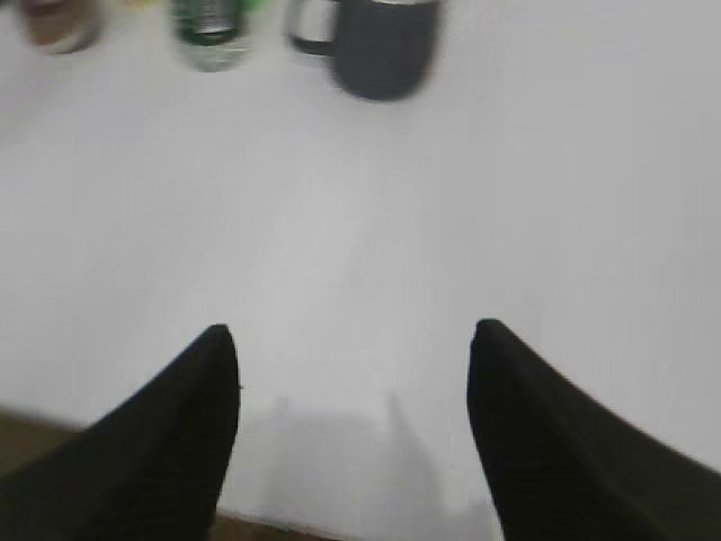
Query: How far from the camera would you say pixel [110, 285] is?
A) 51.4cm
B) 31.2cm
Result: B
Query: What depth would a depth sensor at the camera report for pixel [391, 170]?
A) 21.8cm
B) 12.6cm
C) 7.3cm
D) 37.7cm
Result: D
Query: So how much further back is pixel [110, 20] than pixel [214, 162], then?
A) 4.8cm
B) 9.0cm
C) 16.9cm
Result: B
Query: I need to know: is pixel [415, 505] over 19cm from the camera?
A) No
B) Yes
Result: B
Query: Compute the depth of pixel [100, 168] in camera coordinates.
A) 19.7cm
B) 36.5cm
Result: B
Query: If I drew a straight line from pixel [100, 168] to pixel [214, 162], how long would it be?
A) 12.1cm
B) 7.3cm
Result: B
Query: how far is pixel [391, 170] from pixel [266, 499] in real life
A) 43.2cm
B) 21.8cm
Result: B
